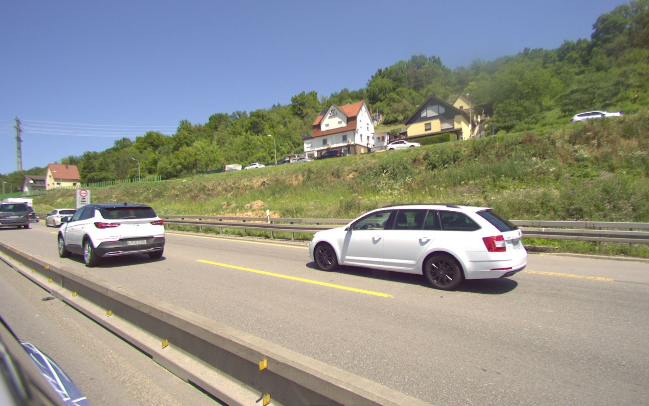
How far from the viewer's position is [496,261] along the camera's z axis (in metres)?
5.23

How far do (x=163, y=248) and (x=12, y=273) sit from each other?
12.0ft

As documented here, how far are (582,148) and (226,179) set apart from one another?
44.2 metres

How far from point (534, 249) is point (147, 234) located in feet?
24.6

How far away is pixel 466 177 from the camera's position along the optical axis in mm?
25732

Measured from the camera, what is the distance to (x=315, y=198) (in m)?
34.3

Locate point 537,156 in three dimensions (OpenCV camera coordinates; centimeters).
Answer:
(1642, -331, 2540)

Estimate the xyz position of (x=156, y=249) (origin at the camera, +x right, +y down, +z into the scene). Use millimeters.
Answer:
(-3721, 1066, 7711)

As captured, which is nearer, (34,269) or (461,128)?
(34,269)

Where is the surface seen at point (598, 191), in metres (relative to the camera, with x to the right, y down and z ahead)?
(10.58, -0.38, 12.77)

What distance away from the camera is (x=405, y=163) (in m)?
33.0

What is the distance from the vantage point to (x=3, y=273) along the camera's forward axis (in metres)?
7.89

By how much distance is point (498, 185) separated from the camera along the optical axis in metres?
23.7

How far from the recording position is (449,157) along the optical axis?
29756 millimetres

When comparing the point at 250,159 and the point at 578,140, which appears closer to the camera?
the point at 578,140

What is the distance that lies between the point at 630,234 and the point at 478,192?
36.4ft

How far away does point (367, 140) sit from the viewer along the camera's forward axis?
69827 mm

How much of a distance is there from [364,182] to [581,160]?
55.0 ft

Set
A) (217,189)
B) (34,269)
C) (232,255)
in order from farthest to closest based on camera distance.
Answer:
(217,189) > (232,255) > (34,269)

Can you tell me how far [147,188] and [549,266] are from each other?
66.8 metres

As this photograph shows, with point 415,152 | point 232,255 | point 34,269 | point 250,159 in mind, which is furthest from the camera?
point 250,159

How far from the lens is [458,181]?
25980 mm
